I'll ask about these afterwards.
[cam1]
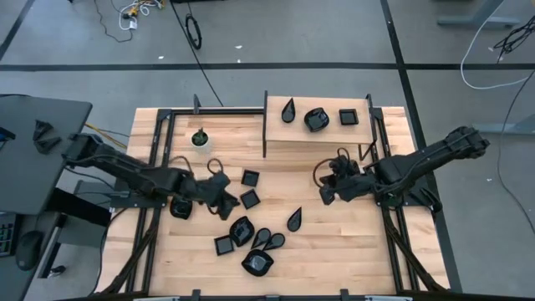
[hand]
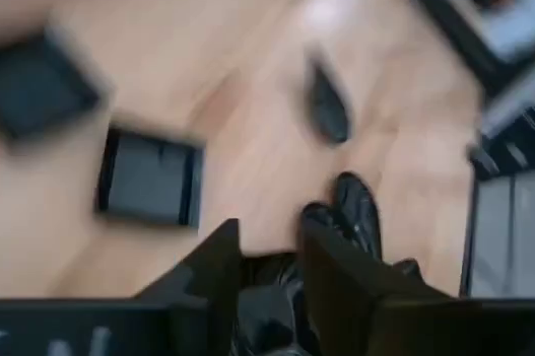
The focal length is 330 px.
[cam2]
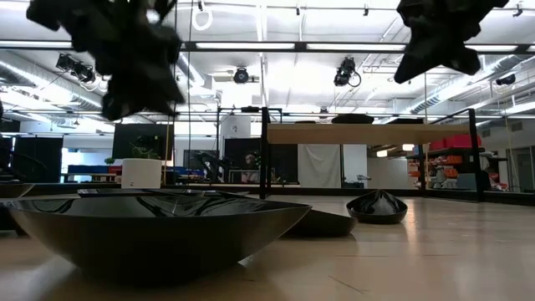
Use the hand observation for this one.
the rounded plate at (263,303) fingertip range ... 4.9 inches
